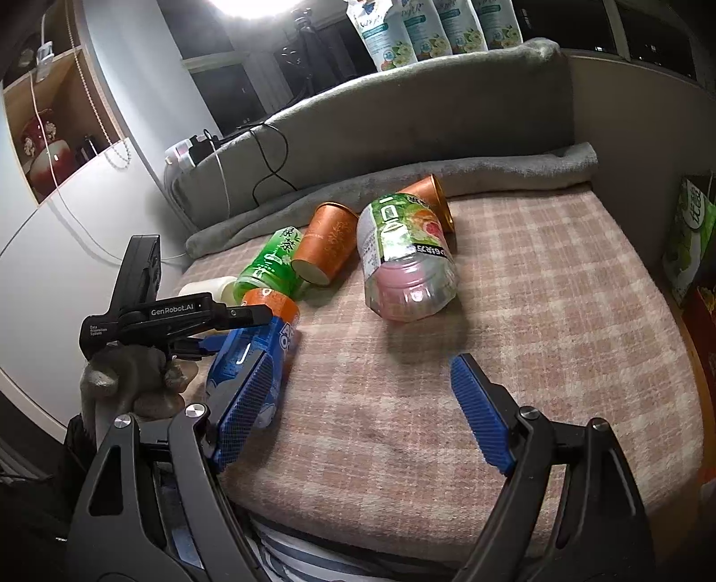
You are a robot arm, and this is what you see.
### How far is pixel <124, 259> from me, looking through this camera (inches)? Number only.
6.7

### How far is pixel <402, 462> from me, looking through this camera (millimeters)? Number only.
156

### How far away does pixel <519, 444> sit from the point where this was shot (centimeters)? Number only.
6.1

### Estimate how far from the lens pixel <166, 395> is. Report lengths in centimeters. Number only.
16.9

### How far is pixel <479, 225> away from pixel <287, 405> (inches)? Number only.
11.3

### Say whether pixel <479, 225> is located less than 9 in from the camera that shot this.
no

